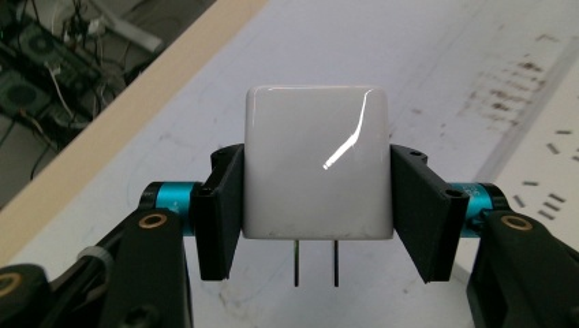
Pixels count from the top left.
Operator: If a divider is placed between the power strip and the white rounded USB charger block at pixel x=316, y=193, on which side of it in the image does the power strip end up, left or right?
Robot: right
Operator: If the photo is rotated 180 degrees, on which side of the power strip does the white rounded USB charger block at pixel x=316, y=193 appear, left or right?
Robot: right
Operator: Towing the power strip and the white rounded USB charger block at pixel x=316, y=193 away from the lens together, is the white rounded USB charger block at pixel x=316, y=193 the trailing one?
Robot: yes
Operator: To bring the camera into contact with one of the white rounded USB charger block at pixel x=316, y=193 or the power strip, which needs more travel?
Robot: the power strip
